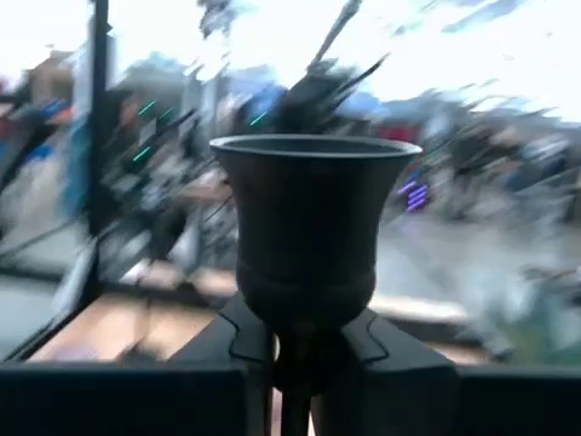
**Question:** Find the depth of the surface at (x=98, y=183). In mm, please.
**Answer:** approx. 667 mm

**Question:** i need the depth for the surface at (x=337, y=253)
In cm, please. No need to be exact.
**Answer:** approx. 7 cm

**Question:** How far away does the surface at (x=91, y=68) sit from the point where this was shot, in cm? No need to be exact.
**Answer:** approx. 62 cm

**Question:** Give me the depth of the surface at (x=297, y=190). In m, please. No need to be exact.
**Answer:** approx. 0.07 m

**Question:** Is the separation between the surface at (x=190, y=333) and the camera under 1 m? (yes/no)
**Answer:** yes

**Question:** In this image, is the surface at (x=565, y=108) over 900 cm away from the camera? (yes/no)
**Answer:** no

